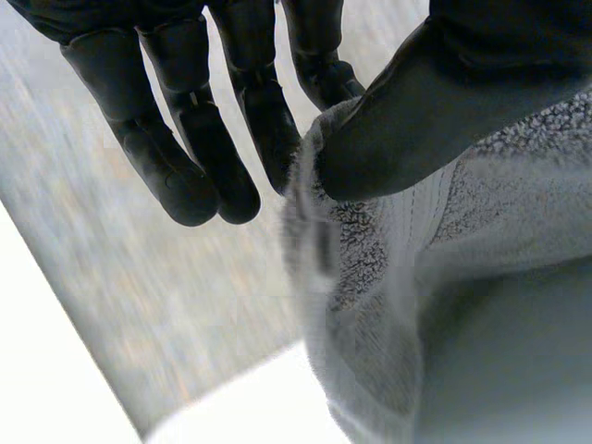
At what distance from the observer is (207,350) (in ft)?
1.95

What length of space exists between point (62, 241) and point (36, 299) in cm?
9.5

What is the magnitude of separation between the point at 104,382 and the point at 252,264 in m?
0.29

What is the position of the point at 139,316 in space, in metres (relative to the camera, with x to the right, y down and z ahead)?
(-0.252, 0.147, 0.578)

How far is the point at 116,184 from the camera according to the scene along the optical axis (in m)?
0.57

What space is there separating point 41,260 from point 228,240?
28.7 centimetres

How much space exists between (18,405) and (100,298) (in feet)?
0.60

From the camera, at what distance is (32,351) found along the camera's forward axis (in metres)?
0.45

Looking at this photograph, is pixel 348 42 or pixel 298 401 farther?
pixel 348 42

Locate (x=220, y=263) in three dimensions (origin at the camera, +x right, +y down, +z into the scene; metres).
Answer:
(-0.125, 0.062, 0.595)

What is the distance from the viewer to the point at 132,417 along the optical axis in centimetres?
57.3

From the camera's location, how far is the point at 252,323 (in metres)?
0.60

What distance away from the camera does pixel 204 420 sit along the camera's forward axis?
0.53 m

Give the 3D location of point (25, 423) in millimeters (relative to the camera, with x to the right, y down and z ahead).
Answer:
(-309, 226, 411)

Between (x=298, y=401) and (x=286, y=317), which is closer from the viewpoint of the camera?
(x=298, y=401)

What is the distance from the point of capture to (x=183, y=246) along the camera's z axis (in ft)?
1.92

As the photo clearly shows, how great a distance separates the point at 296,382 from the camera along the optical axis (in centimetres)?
50.7

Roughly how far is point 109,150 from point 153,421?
439mm

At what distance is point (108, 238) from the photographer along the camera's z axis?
0.57 m

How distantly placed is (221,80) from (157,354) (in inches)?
17.94
